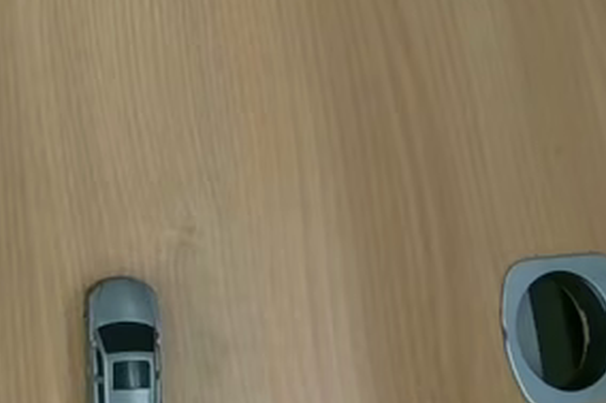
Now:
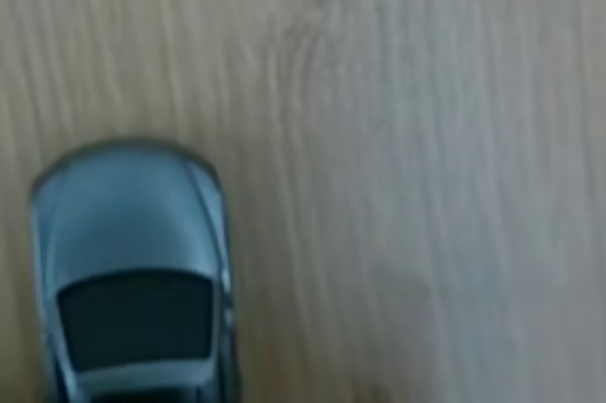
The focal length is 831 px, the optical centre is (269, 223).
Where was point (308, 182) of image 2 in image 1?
[184, 299]
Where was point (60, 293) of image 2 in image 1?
[99, 327]
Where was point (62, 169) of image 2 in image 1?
[100, 285]
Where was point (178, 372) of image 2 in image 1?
[143, 355]
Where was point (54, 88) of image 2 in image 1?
[88, 258]
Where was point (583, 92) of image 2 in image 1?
[288, 270]
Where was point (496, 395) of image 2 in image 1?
[257, 389]
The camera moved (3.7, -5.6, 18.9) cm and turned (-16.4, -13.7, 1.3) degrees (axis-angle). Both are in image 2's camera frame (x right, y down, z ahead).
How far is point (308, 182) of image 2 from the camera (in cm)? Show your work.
Same point in image 1: (184, 299)
Lens distortion: small
Corrected for the turn = (184, 299) rotated by (16.4, 13.7, -1.3) degrees = (384, 57)
Parallax in y = 57 - 182 = -125 px
Pixels from centre = 57 - 223 = -166 px
Depth = (focal length * move down - pixels from centre * move ahead) / parallax = (831 * (-5.6) - (-166) * 18.9) / (-125) = (-4653.6 - (-3137.4)) / (-125) = -1516.2 / (-125) = 12.1 cm
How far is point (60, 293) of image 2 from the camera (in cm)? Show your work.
Same point in image 1: (99, 327)
Lens distortion: small
Corrected for the turn = (99, 327) rotated by (16.4, 13.7, -1.3) degrees = (301, 88)
Parallax in x = 301 - 60 = 241 px
Pixels from centre = 301 - 269 = 32 px
Depth = (focal length * move right - pixels from centre * move ahead) / parallax = (831 * 3.7 - 32 * 18.9) / 241 = (3074.7 - 604.8) / 241 = 2469.9 / 241 = 10.2 cm
